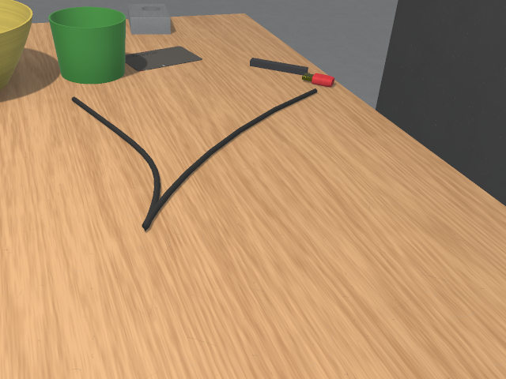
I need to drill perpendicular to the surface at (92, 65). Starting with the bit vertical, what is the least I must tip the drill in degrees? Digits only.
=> 86
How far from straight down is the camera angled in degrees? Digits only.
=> 57
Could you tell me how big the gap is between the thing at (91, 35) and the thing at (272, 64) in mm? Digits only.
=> 144
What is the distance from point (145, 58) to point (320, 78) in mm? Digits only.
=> 209
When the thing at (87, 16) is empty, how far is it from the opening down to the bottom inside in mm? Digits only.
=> 57
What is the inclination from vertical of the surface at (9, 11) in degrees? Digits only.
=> 20
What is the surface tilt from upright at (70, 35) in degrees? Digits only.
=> 4
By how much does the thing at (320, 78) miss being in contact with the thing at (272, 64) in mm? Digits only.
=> 8
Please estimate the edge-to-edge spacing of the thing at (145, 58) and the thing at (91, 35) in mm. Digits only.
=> 10
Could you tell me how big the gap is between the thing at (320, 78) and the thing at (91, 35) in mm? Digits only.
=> 196
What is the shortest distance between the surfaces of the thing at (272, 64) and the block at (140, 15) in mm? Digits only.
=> 143
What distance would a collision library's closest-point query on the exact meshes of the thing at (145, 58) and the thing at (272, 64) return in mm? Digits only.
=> 58
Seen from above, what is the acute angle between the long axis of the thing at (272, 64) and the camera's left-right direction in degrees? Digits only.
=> 17
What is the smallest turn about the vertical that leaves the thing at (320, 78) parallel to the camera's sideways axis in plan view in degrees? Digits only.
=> 22
